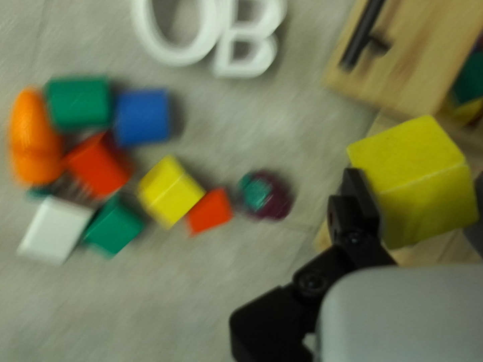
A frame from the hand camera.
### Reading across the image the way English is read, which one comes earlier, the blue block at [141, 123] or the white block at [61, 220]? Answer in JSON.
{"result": "the white block"}

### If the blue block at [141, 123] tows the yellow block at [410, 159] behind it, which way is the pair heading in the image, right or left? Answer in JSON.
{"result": "left"}

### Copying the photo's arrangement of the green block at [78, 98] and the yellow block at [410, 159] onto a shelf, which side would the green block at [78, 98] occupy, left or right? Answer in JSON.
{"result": "left"}

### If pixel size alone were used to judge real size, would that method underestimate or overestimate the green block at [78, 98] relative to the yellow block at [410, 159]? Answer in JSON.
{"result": "underestimate"}

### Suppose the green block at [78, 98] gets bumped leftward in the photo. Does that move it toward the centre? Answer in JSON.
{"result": "no"}

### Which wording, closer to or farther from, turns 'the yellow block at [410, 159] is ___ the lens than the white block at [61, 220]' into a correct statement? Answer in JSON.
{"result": "closer to"}

